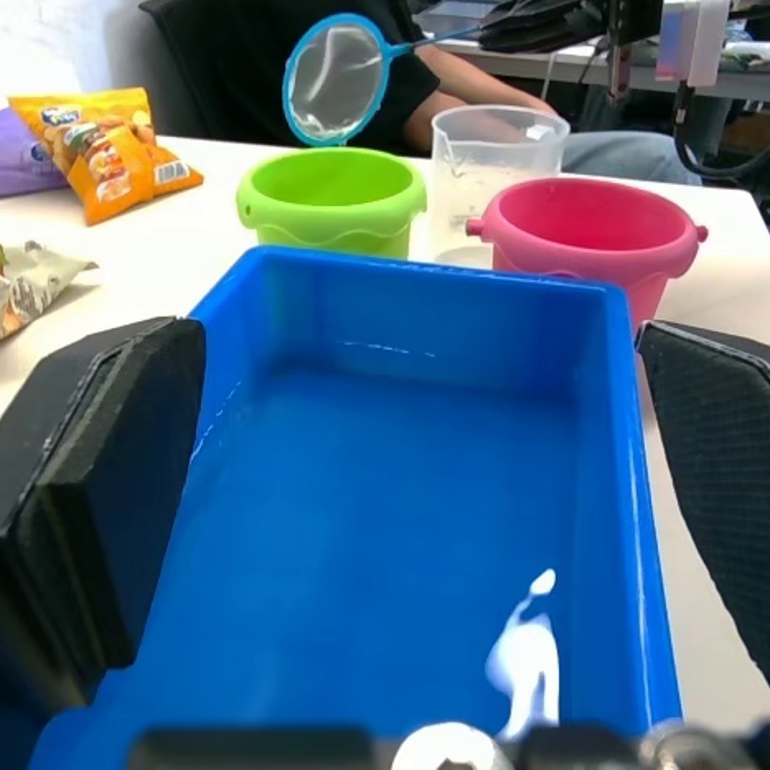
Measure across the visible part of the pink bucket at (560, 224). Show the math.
True span: about 10.9 cm
Edge pixels: (495, 197), (680, 276)
Span in pixels = sqrt((680 - 495)^2 + (276 - 197)^2) = 201 px
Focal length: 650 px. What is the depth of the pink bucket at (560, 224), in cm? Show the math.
Depth = focal length * true span / span in pixels = 650 * 10.9 / 201 = 35.2 cm
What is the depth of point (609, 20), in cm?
33.2
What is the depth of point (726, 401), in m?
0.075
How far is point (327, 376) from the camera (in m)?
0.347
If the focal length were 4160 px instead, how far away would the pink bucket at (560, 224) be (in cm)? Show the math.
Depth = focal length * true span / span in pixels = 4160 * 10.9 / 201 = 225.6 cm
